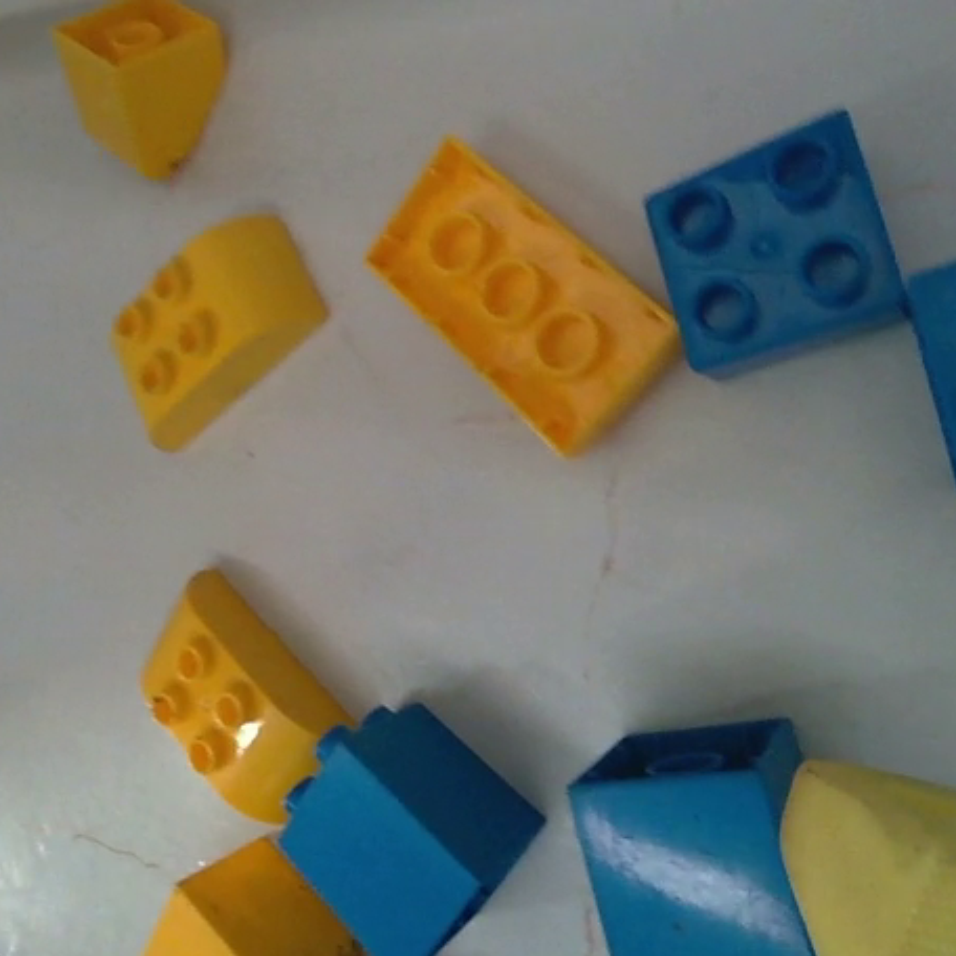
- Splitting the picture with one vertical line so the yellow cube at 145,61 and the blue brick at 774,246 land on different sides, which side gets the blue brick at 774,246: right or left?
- right
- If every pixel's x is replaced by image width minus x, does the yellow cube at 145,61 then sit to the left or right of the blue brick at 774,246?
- right
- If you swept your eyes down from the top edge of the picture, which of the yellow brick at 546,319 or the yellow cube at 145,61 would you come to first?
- the yellow cube
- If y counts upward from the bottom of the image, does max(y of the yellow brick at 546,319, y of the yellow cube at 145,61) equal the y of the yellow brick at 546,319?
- no
